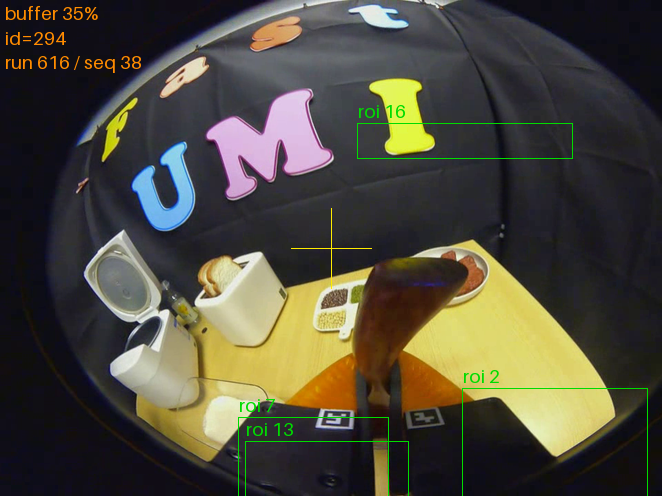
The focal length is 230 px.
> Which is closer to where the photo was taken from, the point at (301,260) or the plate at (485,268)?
It looks like the plate at (485,268) is nearer.
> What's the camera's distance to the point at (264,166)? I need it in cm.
61.5 centimeters, roughly.
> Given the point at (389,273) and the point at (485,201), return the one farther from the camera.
The point at (485,201), by depth.
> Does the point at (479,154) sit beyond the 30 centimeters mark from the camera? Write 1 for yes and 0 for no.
1
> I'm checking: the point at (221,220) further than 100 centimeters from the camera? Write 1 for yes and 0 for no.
0
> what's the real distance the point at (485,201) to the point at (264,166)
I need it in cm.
Approximately 75.2 centimeters.
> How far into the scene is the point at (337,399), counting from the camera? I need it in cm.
About 8.0 centimeters from the camera.
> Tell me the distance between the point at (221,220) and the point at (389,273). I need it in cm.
They're about 74.4 centimeters apart.
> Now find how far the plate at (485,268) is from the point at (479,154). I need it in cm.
Around 47.4 centimeters, point to point.
